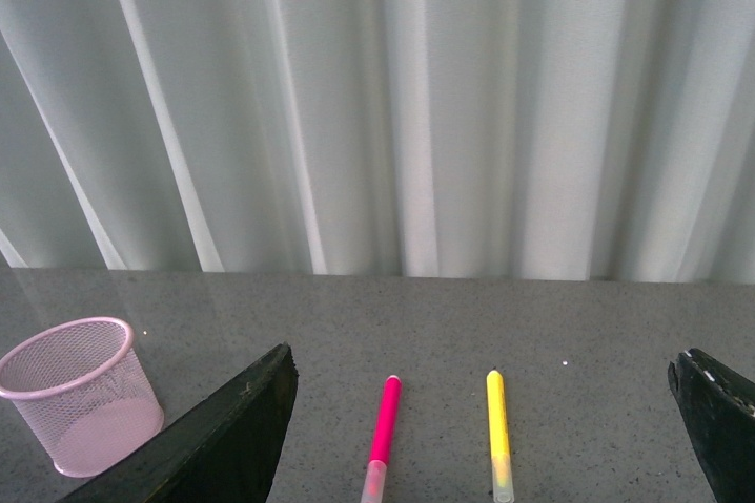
<question>What's the lateral misalignment of the magenta-pink marker pen at column 381, row 431 relative to the jaws (cm)?</question>
<answer>left by 6.2 cm</answer>
<question>For alignment with the magenta-pink marker pen at column 381, row 431, how much vertical motion in the tool frame does the gripper need (cm)?</question>
<answer>down by 26.0 cm</answer>
<question>In this picture, how far from the camera is the magenta-pink marker pen at column 381, row 431 (cm)?</question>
<answer>40.2 cm</answer>
